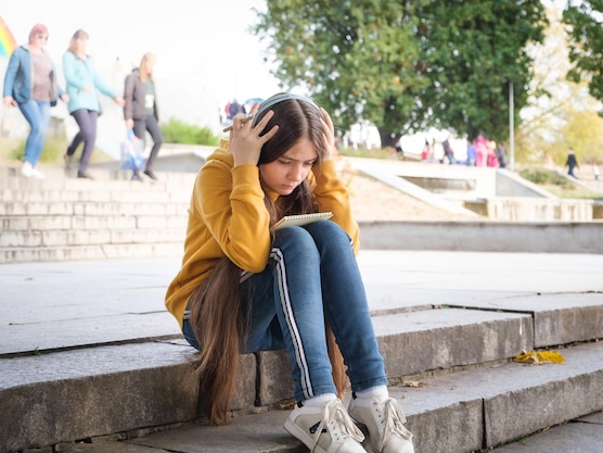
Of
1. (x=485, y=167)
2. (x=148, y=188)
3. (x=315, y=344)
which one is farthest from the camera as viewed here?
(x=485, y=167)

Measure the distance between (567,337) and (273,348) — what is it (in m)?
2.07

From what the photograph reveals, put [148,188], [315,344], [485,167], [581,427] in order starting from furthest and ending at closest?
[485,167], [148,188], [581,427], [315,344]

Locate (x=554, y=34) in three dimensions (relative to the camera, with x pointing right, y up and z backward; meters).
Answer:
(12.02, 9.11, -43.03)

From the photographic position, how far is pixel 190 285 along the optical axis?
3168 mm

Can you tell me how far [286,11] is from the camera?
33570mm

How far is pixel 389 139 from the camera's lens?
117 ft

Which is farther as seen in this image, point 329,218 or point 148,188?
point 148,188

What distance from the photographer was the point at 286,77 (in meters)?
33.7

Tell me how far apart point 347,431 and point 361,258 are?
875 cm

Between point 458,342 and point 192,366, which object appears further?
point 458,342

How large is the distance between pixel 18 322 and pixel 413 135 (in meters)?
32.5

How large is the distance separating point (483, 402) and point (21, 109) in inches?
444

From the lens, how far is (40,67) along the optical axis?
13.2m

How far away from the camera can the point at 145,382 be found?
111 inches

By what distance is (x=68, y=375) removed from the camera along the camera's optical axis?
105 inches

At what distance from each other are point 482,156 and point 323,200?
97.2 feet

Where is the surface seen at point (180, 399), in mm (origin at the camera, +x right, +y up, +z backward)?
(-391, -557, -2940)

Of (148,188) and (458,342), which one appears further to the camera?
(148,188)

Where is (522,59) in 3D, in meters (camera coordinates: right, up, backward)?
(8.36, 6.33, -34.35)

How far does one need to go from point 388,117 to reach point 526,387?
1230 inches

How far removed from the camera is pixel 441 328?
12.7 feet

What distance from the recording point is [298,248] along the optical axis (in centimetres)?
293
